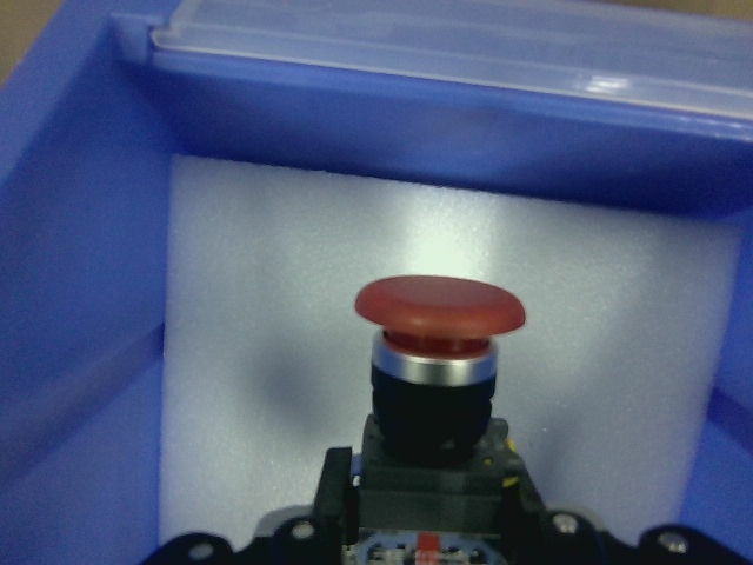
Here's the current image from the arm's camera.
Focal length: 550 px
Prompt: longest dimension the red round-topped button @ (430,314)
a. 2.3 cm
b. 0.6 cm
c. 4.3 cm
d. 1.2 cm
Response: c

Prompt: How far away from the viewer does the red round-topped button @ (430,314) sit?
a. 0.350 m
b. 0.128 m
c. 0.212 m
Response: b

